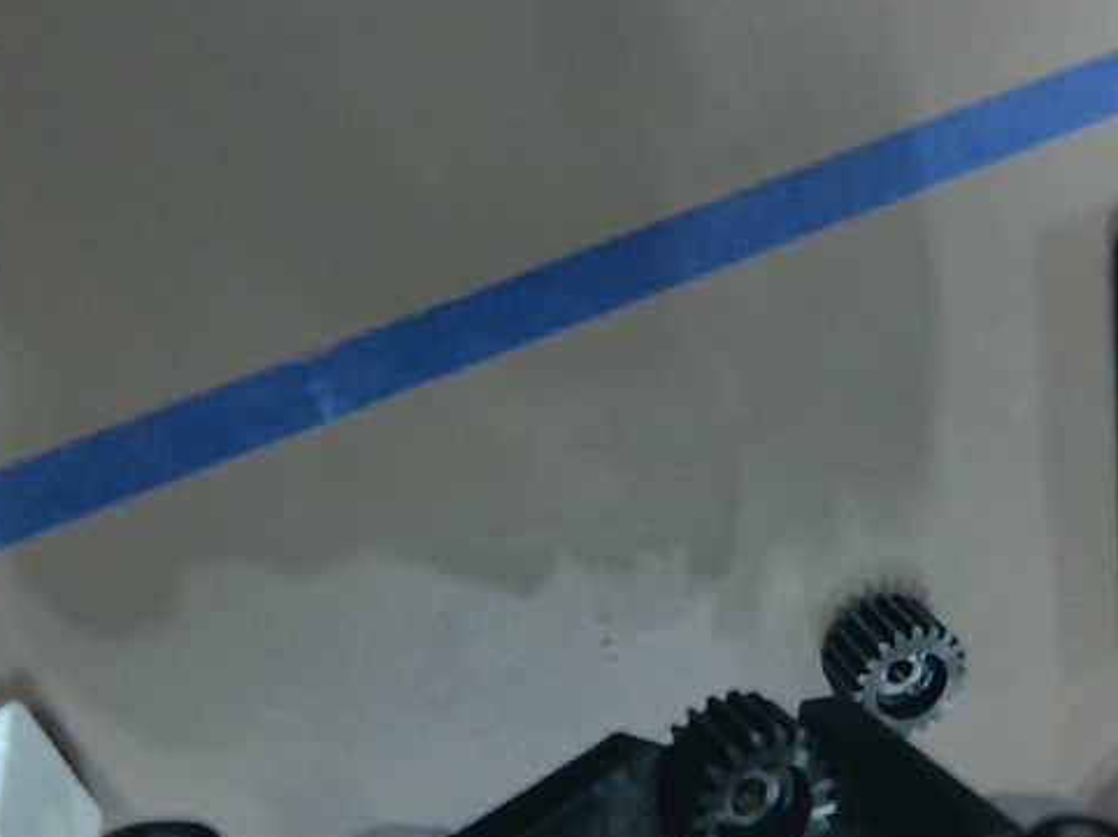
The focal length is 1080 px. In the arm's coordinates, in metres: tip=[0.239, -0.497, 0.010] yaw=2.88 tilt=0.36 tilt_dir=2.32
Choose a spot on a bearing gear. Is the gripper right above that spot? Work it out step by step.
Bearing gear: at (893, 659)
Spot straight below the gripper: (688, 679)
Error right in the picture: about 0.032 m
Error up in the picture: about 0.003 m
Picture right, in the arm's axes = (cos(yaw), sin(yaw)) = (cos(2.88), sin(2.88)) = (-0.966, 0.259)
Picture up, in the arm's axes = (-sin(yaw), cos(yaw)) = (-0.259, -0.966)
Move = error right * picture right + error up * picture up = 0.032 * (-0.966, 0.259) + 0.003 * (-0.259, -0.966) = (-0.032, 0.005) m
New position = tip + move = (0.239, -0.497) + (-0.032, 0.005) = (0.207, -0.492) m
Distance to move = sqrt((-0.032)^2 + 0.005^2) = 0.032 m
Lined up (within 0.02 m)? 0.032 >= 0.02, so no
